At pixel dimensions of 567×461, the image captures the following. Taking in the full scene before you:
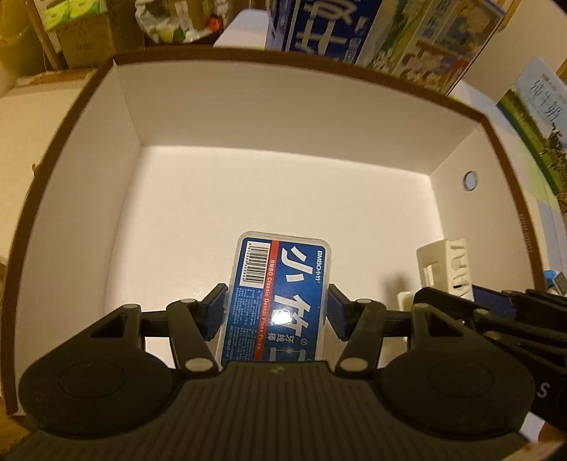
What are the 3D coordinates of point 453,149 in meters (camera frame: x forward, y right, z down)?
(0.237, 0.194, -0.084)

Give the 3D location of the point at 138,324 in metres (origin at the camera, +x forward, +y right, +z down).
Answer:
(0.076, -0.047, 0.034)

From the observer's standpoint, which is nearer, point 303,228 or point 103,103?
point 103,103

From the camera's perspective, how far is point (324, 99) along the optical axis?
0.196m

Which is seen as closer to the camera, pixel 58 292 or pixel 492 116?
pixel 58 292

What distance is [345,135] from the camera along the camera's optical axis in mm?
236

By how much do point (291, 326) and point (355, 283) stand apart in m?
0.106

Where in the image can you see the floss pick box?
[280,294]

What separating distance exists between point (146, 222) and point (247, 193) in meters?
0.097

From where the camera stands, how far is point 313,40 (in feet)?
0.770

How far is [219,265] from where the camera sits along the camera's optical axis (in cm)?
21.3

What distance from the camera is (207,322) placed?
105mm

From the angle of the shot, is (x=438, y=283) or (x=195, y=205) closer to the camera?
(x=438, y=283)

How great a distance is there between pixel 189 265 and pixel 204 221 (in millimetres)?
42

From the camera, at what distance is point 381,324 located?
8.2 centimetres

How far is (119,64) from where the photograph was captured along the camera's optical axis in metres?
0.150

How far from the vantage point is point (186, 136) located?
23.8cm

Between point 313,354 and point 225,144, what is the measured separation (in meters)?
0.206

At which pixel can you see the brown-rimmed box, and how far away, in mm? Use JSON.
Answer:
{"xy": [121, 106], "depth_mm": 179}
